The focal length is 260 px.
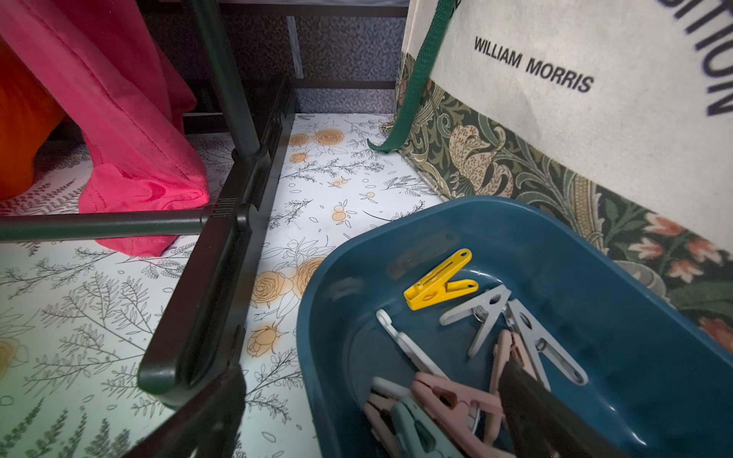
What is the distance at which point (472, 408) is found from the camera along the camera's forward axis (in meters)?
0.137

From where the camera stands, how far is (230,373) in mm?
86

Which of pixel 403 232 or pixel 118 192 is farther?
pixel 118 192

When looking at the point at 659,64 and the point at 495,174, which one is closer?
the point at 659,64

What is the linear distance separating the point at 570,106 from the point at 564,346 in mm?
137

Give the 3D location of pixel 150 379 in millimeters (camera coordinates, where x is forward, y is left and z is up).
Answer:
(124, 106, -67)

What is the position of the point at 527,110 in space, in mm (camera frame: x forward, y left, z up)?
(168, -104, 74)

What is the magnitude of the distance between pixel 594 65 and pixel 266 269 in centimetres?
24.0

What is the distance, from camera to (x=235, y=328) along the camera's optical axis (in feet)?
0.539

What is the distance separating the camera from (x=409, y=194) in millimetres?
271

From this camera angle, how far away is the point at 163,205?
226 millimetres

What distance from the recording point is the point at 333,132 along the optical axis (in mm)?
348

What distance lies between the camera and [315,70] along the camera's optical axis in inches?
15.39

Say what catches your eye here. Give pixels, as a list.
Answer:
- dark blue tub (475, 205)

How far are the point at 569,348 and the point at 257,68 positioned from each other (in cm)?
47.5

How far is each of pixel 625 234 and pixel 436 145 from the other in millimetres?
159

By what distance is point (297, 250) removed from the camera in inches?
8.70

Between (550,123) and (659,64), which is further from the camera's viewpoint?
(550,123)
